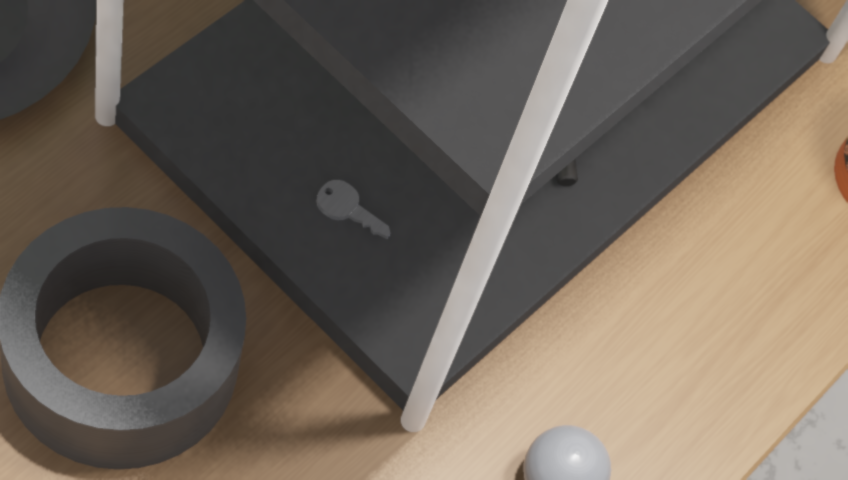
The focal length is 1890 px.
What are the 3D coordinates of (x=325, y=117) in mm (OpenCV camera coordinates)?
(-48, -60, 924)

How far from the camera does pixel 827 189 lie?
973mm

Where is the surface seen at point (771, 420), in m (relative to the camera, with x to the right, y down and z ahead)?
(0.167, 0.087, 0.906)

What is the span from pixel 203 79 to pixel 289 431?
18.2cm

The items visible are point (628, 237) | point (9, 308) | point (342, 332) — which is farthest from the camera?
point (628, 237)

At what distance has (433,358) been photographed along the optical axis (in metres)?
0.803

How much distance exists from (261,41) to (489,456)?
0.237 meters

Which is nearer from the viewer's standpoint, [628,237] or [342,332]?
[342,332]

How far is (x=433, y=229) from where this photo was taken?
2.969ft

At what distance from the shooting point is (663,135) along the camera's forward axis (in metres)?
0.951

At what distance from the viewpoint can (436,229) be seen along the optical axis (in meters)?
0.905

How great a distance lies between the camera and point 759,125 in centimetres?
98.4

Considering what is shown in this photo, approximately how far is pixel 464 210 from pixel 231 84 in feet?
0.427

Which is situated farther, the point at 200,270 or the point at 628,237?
the point at 628,237

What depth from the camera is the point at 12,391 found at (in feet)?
2.717

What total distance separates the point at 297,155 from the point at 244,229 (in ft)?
0.160

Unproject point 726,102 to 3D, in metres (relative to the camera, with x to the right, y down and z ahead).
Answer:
(0.155, -0.070, 0.967)

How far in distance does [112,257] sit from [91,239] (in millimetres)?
21

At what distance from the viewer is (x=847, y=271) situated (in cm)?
95.2

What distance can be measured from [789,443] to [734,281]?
0.972m

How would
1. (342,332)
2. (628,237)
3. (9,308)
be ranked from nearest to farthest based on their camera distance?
(9,308) < (342,332) < (628,237)

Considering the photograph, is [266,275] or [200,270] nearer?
[200,270]

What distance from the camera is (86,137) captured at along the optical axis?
3.008 ft
